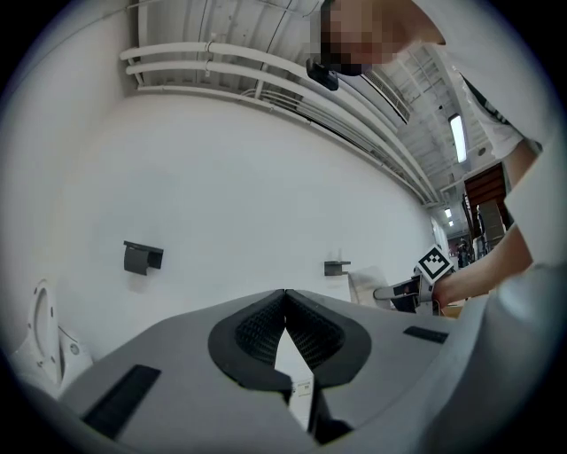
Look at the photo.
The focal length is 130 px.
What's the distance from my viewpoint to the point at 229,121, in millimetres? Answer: 1053 mm.
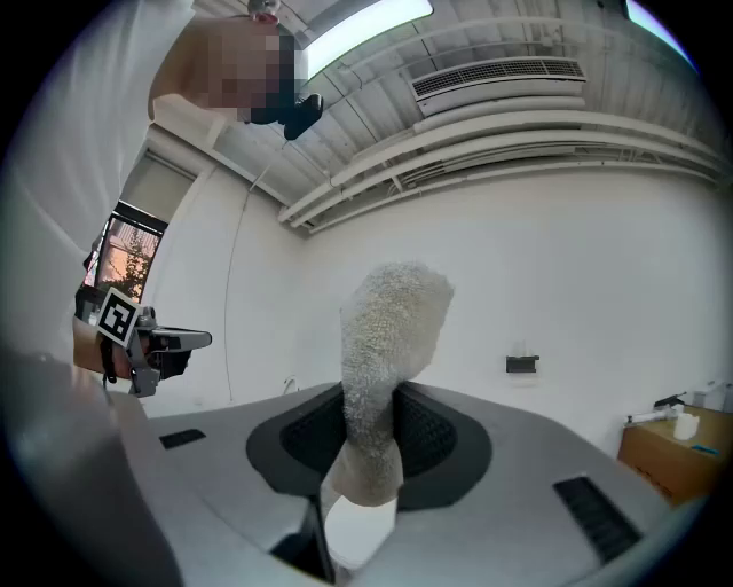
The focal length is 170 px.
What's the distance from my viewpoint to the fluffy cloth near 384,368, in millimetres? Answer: 94 mm.
